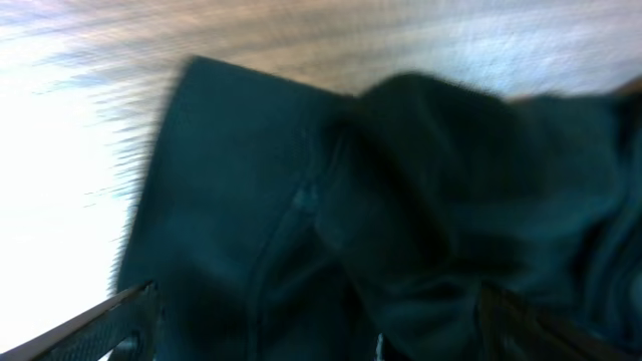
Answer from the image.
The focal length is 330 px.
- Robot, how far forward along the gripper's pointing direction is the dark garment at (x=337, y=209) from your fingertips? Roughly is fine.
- 0.06 m
